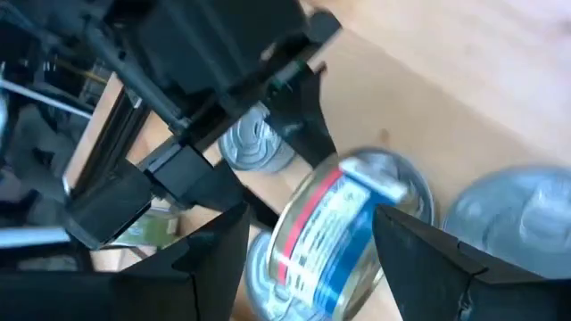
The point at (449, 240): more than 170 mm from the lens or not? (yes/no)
No
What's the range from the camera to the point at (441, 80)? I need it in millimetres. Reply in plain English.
207 mm.
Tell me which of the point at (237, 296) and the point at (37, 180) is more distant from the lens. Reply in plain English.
The point at (37, 180) is the more distant one.
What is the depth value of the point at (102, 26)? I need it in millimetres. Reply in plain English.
Around 135 mm.
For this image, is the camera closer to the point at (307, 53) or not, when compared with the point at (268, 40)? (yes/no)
No
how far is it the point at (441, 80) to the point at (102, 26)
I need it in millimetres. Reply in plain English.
Best guess: 211 mm.
